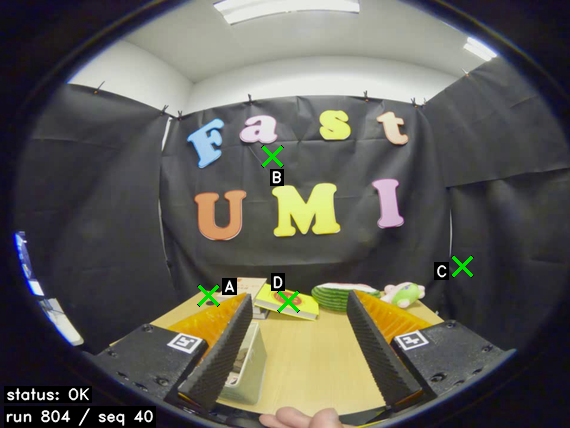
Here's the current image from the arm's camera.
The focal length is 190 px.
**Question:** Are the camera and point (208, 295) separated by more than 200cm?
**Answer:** No.

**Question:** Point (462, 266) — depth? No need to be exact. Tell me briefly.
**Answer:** It's 73cm away.

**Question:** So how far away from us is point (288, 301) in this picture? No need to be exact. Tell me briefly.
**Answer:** Looks like 74cm.

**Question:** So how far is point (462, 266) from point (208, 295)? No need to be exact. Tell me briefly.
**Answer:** I get 151cm.

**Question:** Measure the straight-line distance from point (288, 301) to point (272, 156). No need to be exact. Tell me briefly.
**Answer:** Around 89cm.

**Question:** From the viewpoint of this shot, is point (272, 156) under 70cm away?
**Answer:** No.

